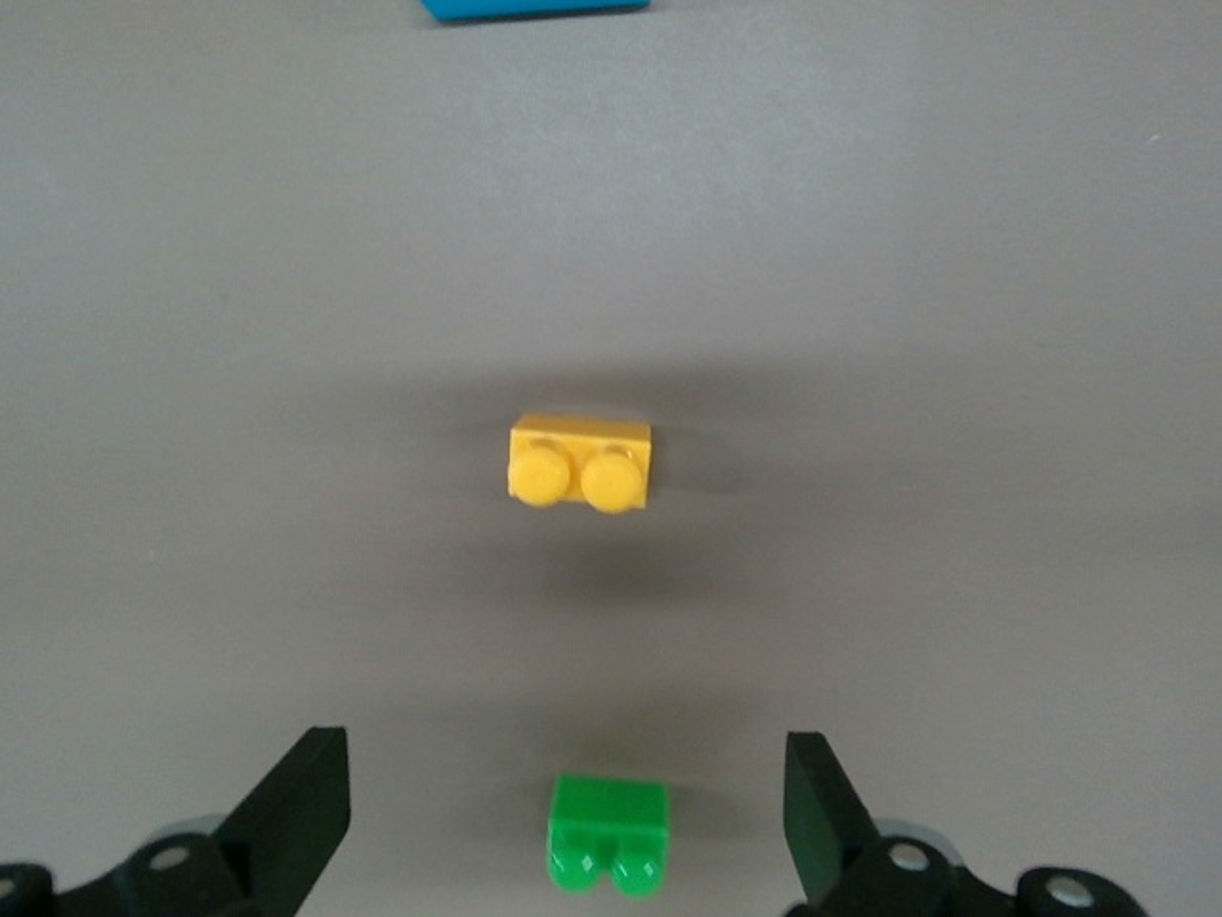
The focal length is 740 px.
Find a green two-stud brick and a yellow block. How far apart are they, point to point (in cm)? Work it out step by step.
Green two-stud brick: pixel (608, 826), depth ≈ 38.7 cm
Yellow block: pixel (575, 459), depth ≈ 32.8 cm
Gap across the image ≈ 19.3 cm
Depth gap = 38.7 - 32.8 = 5.9 cm
Distance = √(gap across the image² + depth gap²) = √(19.3² + 5.9²) = 20.2 cm
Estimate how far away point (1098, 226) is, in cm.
33.1
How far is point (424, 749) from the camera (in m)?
0.415
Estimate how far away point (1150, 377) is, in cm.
34.9
